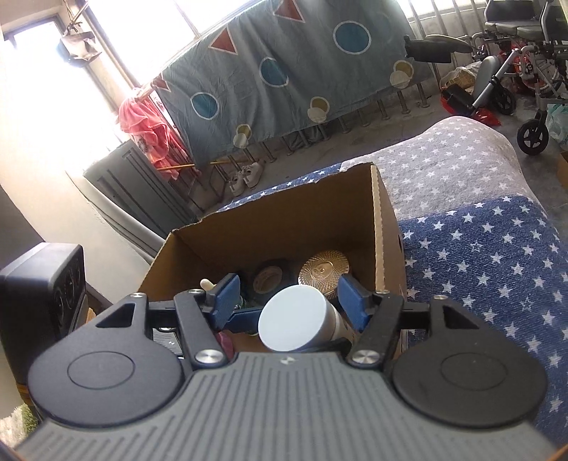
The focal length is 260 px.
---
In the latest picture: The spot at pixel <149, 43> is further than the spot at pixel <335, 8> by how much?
0.47 m
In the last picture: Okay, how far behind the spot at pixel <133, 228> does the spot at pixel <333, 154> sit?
0.50 m
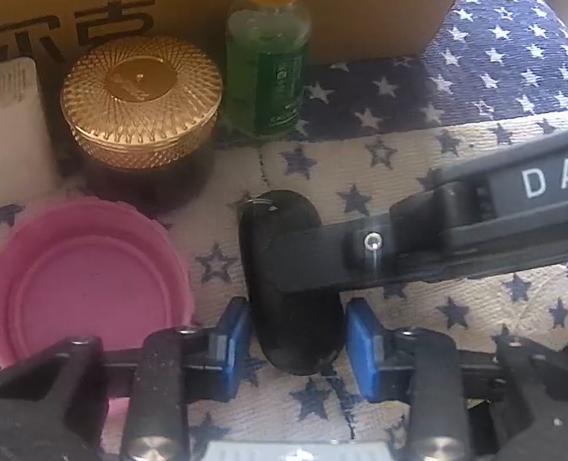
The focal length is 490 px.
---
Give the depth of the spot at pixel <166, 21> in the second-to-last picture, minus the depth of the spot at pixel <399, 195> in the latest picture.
1.31 m
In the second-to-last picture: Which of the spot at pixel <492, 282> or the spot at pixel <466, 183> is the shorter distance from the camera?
the spot at pixel <492, 282>
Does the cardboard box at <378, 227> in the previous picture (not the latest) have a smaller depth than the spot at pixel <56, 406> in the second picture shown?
no
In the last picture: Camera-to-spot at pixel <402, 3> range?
0.23 m
